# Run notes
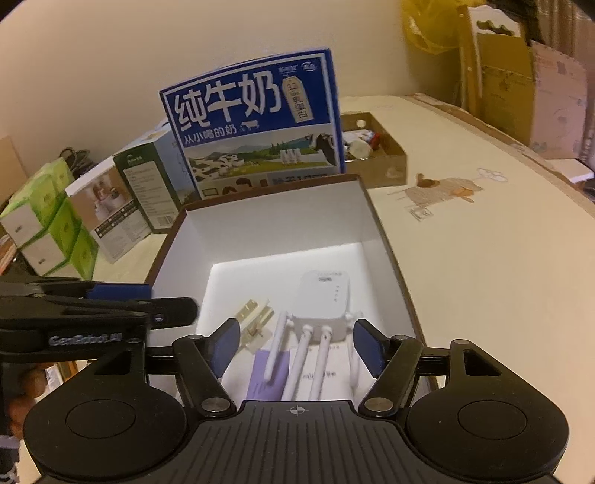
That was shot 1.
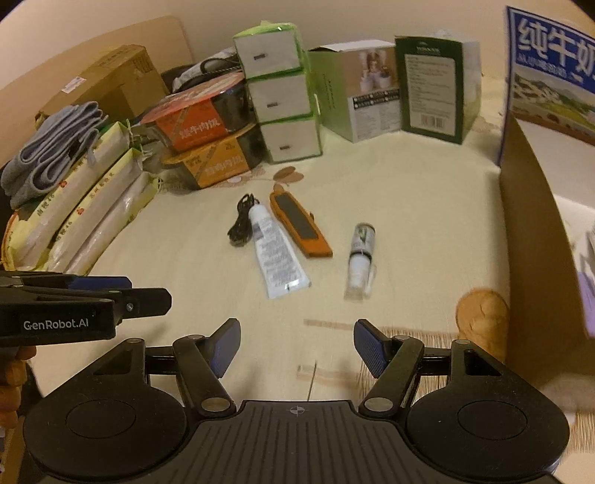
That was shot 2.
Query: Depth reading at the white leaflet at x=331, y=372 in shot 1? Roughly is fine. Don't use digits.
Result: Twenty-four centimetres.
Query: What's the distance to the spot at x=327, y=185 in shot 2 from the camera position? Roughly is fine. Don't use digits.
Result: Forty-one centimetres.
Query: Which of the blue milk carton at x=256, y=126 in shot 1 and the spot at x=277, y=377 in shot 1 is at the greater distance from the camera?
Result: The blue milk carton at x=256, y=126 in shot 1.
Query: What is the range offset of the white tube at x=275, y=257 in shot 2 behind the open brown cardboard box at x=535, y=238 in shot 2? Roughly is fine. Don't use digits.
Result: Fifteen centimetres.
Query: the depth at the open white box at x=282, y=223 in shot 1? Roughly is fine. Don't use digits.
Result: Thirty-nine centimetres.
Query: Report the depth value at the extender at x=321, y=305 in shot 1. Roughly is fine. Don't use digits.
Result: Twenty-nine centimetres.
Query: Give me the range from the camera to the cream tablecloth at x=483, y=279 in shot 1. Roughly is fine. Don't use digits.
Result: Thirty-two centimetres.
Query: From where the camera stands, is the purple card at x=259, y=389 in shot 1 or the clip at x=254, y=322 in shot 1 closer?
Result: The purple card.
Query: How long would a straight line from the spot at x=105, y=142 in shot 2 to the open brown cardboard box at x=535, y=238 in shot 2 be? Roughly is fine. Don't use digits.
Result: Sixty-five centimetres.
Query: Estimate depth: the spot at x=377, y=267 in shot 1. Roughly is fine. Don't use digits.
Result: Thirty-one centimetres.
